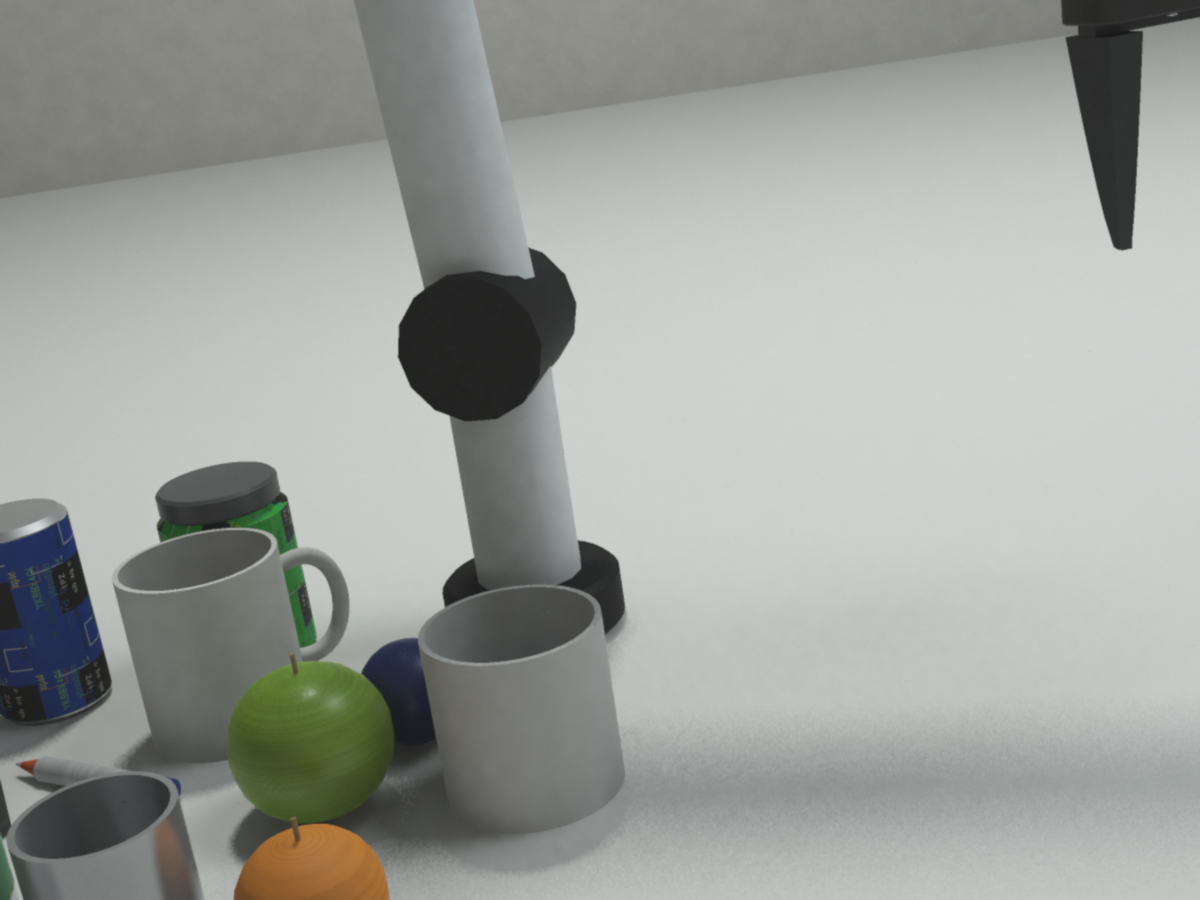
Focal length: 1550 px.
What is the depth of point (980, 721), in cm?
77.4
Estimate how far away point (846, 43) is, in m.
3.826
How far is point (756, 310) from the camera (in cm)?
163.7
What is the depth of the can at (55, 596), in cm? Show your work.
True size: about 13.0 cm
Edge pixels: (55, 501), (55, 722)
Size in pixels = 722 - 501 = 221 px
Distance = focal length * true size / size in pixels = 1550 * 13.0 / 221 = 91.2 cm
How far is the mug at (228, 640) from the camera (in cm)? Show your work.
True size: about 12.6 cm
Edge pixels: (134, 665), (349, 610)
Size in pixels = sqrt((349 - 134)^2 + (665 - 610)^2) = 222 px
Distance = focal length * true size / size in pixels = 1550 * 12.6 / 222 = 88.0 cm
